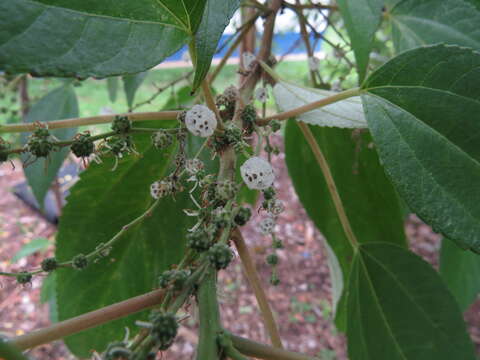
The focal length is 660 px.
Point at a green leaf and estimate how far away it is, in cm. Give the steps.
Pixel: (130, 250)
Opposite edges: (78, 354), (162, 122)
Apparent size = √((162 − 78)² + (354 − 122)²) = 247 px
Physical size ≈ 12.5 cm
Distance = focal length × physical size / apparent size = 660 × 12.5 / 247 = 33.4 cm
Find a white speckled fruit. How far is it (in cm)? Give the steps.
Pixel: (257, 173)
Opposite edges: (244, 162), (271, 185)
Apparent size = √((271 − 244)² + (185 − 162)²) = 35 px
Physical size ≈ 1.3 cm
Distance = focal length × physical size / apparent size = 660 × 1.3 / 35 = 24.5 cm
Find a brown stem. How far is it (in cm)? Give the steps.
Pixel: (89, 320)
Opposite edges: (13, 344), (163, 294)
Apparent size = √((163 − 13)² + (344 − 294)²) = 158 px
Physical size ≈ 5.3 cm
Distance = focal length × physical size / apparent size = 660 × 5.3 / 158 = 22.1 cm
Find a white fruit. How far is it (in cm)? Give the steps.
Pixel: (201, 121)
Opposite edges: (190, 109), (212, 133)
Apparent size = √((212 − 190)² + (133 − 109)²) = 33 px
Physical size ≈ 1.2 cm
Distance = focal length × physical size / apparent size = 660 × 1.2 / 33 = 24.0 cm
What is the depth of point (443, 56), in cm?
25.9
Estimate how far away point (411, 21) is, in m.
0.37
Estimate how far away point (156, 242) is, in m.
0.34
